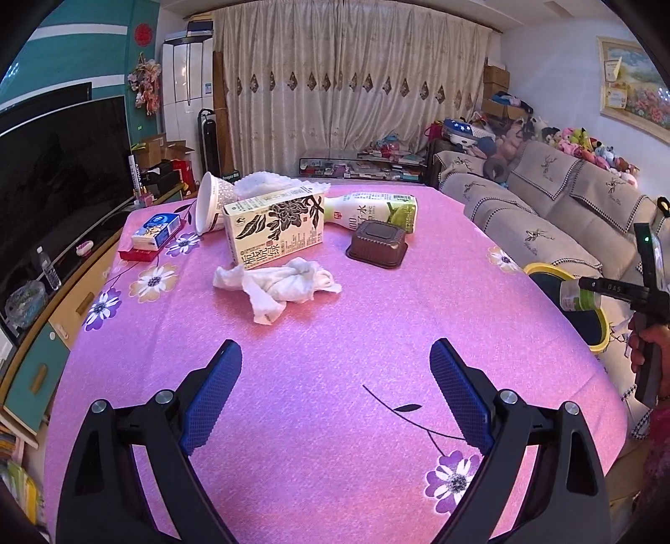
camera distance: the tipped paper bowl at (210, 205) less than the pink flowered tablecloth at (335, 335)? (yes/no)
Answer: no
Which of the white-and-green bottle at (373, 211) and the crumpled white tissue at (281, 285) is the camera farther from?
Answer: the white-and-green bottle
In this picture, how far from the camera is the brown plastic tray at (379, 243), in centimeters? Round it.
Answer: 29 cm
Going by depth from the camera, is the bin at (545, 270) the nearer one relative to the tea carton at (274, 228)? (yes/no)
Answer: no
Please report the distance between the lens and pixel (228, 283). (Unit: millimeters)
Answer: 219 mm
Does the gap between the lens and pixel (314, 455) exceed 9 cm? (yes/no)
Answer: yes
